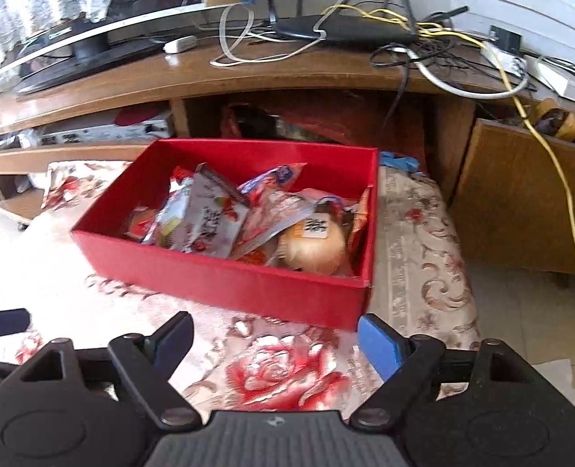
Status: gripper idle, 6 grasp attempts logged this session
(1) Which is at less depth: the flowered cloth at (280, 373) or the spot at (529, 195)?
Solution: the flowered cloth
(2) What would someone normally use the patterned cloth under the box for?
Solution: It is normally used to cover and protect a table while making it look nicer.
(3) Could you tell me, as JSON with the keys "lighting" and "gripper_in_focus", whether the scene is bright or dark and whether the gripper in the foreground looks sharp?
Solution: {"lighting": "bright", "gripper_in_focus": false}
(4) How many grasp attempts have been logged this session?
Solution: The status message says 6 grasp attempts have been logged this session.
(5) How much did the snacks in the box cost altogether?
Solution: I can't tell what they cost from the photo.
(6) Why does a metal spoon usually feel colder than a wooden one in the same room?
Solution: Metal conducts heat away from your hand faster than wood does, so it feels colder.
(7) What distance is there between the spot at (529, 195) and the point at (31, 93)? [cm] Spell it out.
Solution: ninety-nine centimetres
